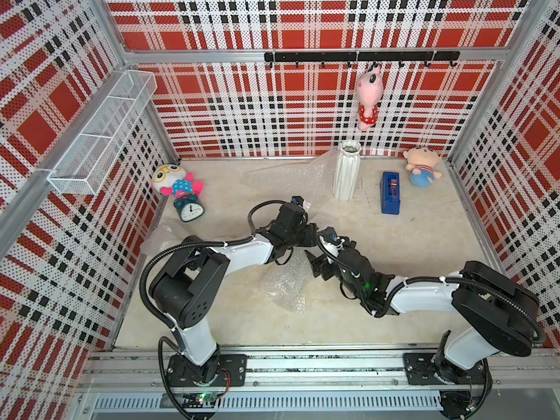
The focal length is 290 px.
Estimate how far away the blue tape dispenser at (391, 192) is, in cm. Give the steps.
Endpoints: (391, 172), (391, 213)
Actual size ≈ 15.2 cm
Apparent size = 213 - 172 = 41 px
Depth = focal length · actual size / apparent size = 290 · 15.2 / 41 = 107.5 cm
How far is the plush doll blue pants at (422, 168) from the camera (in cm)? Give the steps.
Endpoints: (422, 147), (422, 188)
Actual size ≈ 16.2 cm
Apparent size = 188 - 147 = 41 px
Depth = focal length · actual size / apparent size = 290 · 16.2 / 41 = 114.6 cm
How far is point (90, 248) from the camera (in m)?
0.781
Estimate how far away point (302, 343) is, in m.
0.800
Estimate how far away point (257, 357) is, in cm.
77.9
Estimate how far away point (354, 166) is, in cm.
96.6
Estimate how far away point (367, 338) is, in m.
0.801
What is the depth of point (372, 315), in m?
0.639
